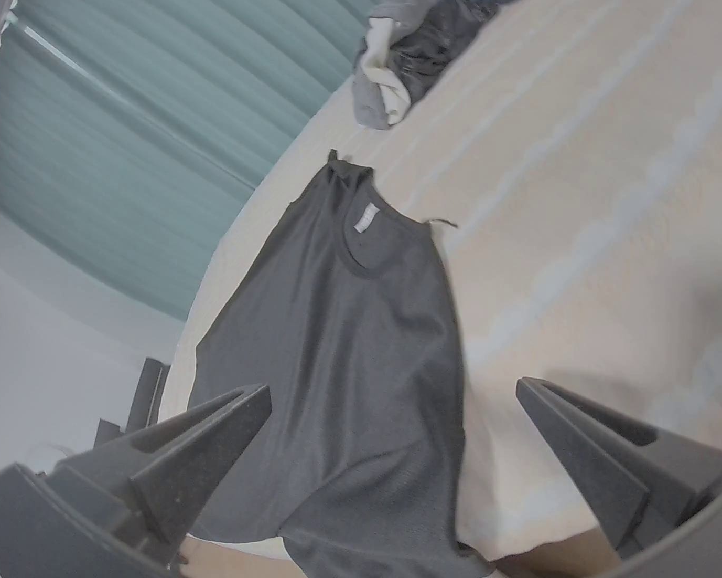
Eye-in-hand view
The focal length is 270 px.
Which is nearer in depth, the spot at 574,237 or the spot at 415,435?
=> the spot at 574,237
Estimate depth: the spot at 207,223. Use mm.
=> about 1778 millimeters
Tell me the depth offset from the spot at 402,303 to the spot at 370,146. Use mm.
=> about 181 millimeters
